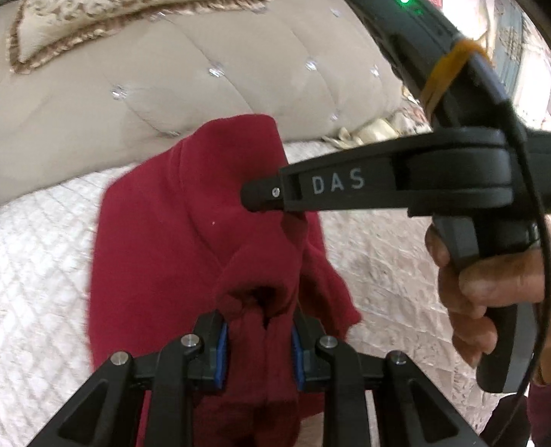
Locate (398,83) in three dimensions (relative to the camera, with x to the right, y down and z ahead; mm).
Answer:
(303, -338, 432)

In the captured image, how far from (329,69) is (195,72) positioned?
23.1 centimetres

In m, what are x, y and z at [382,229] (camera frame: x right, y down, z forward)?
(0.141, 0.006, 0.284)

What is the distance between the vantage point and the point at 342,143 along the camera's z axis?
0.449 meters

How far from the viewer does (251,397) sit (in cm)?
7.6

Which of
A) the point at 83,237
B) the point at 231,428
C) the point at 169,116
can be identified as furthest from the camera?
the point at 169,116

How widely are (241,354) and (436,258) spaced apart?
0.301ft

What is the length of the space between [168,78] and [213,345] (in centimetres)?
36.0

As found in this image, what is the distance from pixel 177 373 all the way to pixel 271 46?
411 millimetres

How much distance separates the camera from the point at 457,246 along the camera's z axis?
0.071 m

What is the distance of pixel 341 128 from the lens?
458mm

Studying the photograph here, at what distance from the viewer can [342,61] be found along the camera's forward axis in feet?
1.140

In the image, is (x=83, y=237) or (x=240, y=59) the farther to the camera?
(x=240, y=59)

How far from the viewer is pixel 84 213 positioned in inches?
9.57

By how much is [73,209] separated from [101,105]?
6.71 inches

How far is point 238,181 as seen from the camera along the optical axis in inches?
5.52

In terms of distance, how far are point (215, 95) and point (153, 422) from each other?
38.2cm

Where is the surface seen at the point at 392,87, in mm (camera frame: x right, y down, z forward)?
(276, -318, 426)

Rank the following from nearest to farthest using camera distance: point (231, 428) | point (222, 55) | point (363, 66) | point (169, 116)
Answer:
1. point (231, 428)
2. point (222, 55)
3. point (169, 116)
4. point (363, 66)

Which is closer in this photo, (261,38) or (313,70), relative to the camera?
(261,38)

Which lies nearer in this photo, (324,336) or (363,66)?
(324,336)

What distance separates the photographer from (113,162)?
0.321 metres

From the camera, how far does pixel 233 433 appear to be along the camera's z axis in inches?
2.70
